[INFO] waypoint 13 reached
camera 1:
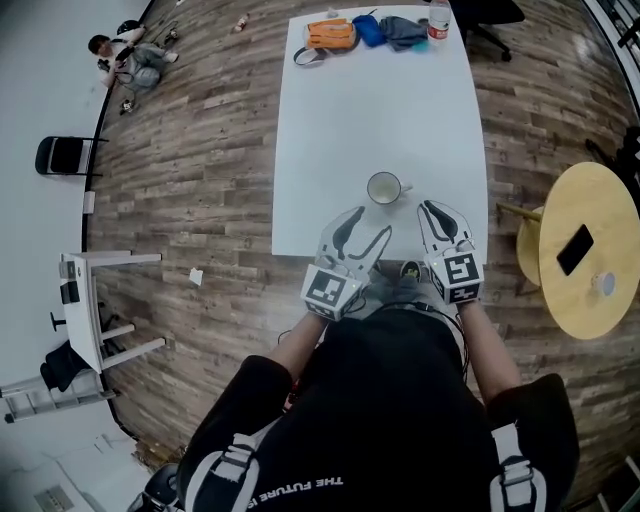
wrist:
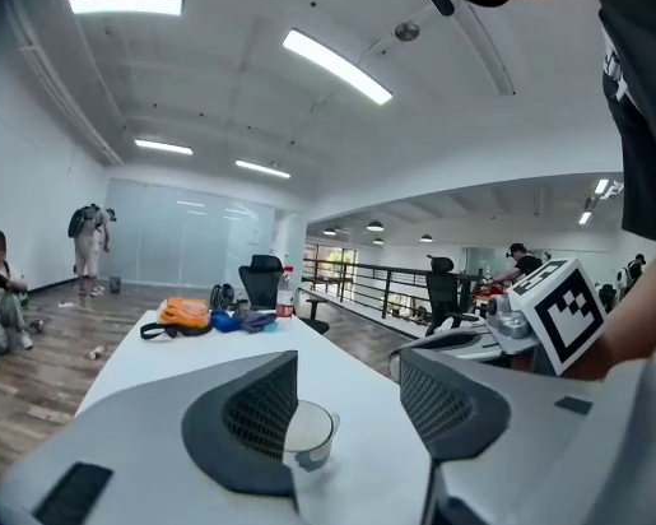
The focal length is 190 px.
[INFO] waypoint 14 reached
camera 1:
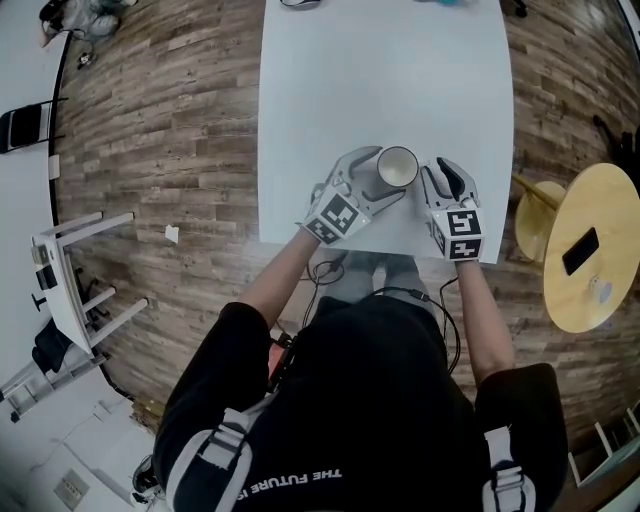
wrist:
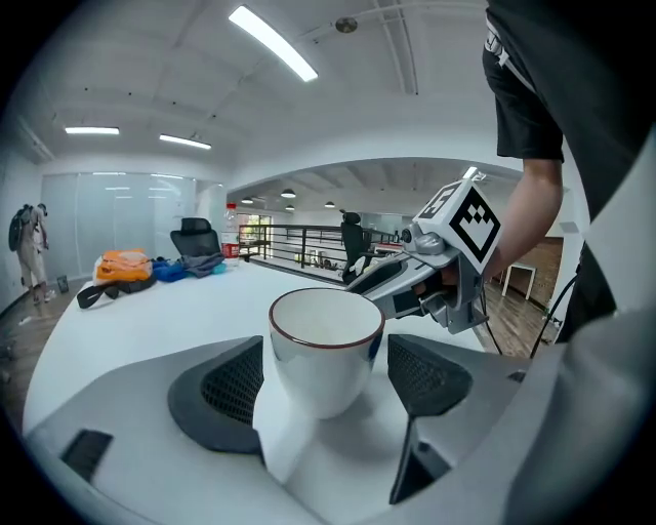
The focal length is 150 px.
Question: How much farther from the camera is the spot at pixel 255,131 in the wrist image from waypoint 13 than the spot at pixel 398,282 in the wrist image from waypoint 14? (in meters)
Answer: 3.80 m

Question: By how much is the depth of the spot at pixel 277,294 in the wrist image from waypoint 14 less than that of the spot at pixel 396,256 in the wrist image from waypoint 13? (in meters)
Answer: 4.88 m

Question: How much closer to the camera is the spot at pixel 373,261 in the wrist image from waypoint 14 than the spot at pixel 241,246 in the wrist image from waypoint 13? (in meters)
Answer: 3.38 m

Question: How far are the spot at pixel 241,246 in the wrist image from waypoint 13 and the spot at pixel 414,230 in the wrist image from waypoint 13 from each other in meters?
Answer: 4.85 m

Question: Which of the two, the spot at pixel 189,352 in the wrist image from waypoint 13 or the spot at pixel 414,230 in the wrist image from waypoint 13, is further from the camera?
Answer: the spot at pixel 414,230 in the wrist image from waypoint 13

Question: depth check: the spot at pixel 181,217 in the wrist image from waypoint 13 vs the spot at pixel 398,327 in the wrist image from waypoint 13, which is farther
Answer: the spot at pixel 181,217 in the wrist image from waypoint 13

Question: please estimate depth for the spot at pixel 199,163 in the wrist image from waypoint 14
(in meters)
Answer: 3.29 m

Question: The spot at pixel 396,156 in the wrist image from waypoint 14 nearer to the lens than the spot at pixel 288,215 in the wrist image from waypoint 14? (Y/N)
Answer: Y

